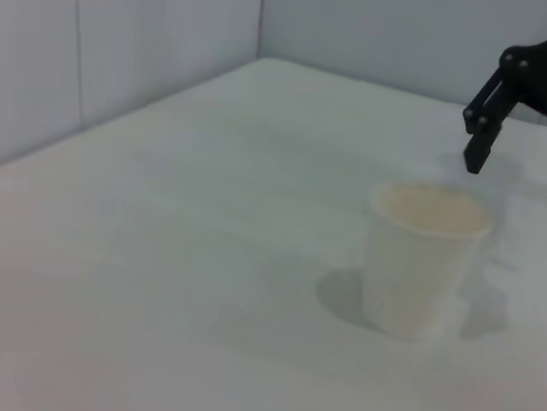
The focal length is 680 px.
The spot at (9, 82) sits 56.3 cm from the camera.
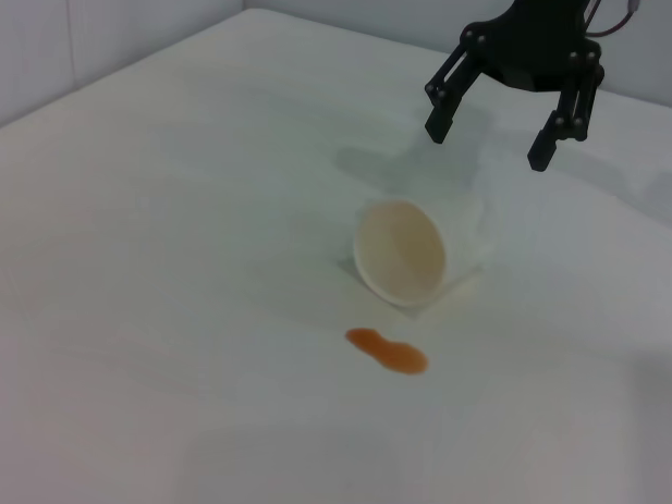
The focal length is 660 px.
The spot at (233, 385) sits 35.2 cm from the camera.
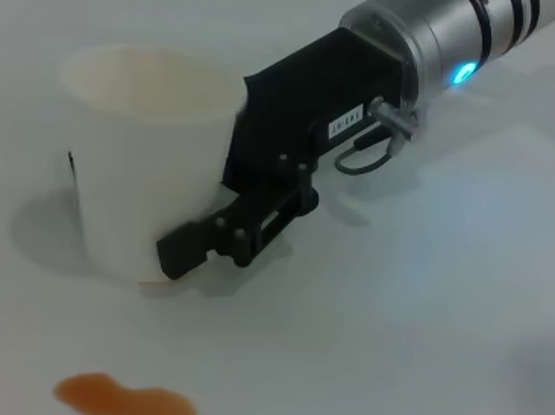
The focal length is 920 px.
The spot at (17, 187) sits 43.2 cm from the camera.
